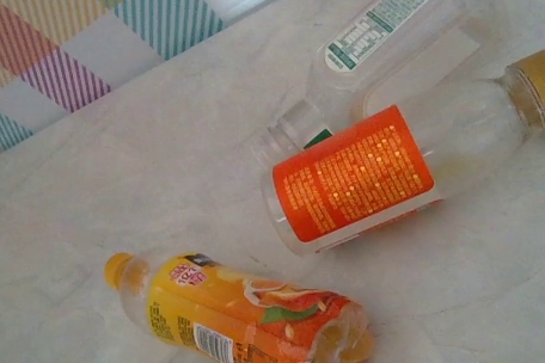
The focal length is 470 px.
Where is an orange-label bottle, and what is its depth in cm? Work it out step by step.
Pixel: (367, 174)
Edges: (286, 216), (418, 150)
Size in the image = √((418 − 286)² + (216 − 150)²) = 148 px
Actual size ≈ 7.4 cm
Distance from the camera = focal length × actual size / size in the image = 470 × 7.4 / 148 = 23.5 cm
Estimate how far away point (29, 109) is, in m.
0.629
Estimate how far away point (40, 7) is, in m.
0.477
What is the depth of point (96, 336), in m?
0.410
